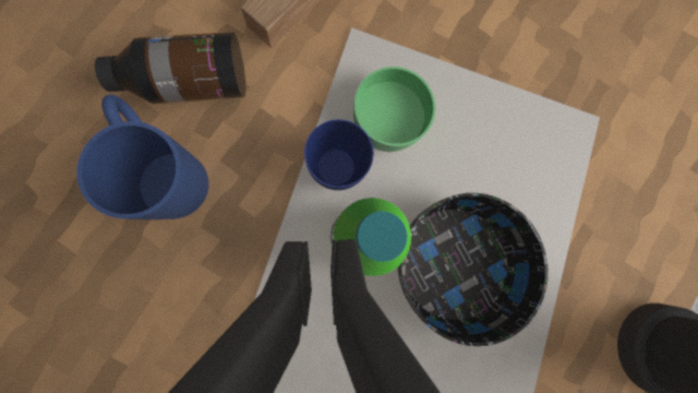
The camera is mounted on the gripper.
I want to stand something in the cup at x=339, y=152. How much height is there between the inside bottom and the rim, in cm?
5.9
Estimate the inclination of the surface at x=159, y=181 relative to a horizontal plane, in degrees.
0
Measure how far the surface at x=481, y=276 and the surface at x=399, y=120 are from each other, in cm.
17.3
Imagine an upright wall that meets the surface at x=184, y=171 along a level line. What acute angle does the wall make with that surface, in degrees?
0
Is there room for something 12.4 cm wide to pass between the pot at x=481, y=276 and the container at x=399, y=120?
no
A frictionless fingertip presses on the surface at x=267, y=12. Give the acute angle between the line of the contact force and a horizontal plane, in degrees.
90
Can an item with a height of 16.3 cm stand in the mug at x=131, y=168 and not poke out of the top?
no
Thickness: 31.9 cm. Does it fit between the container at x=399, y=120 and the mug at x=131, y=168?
no
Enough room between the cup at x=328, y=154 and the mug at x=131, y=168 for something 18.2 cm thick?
no
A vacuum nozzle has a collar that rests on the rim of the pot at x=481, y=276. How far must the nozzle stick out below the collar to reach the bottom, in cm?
4.7
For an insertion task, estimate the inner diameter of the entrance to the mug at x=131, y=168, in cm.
6.6
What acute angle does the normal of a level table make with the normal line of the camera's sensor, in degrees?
8
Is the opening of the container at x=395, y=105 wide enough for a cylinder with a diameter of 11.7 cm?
no
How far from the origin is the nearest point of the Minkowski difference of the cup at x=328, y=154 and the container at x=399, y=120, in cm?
0.9
